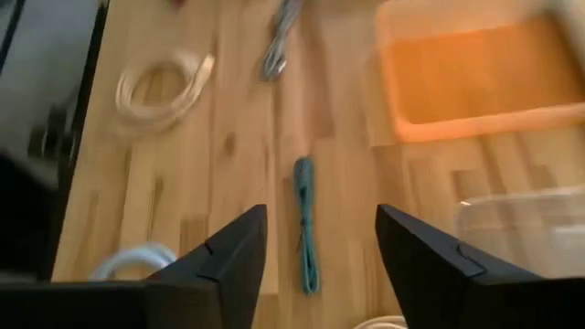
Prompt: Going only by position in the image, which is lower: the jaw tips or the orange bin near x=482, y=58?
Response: the jaw tips

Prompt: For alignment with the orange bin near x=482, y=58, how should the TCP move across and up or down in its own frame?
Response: right: 24.6 cm; up: 5.0 cm

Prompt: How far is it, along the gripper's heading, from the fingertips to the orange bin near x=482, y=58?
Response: 34.2 cm

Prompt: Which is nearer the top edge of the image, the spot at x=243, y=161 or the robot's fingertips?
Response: the spot at x=243, y=161

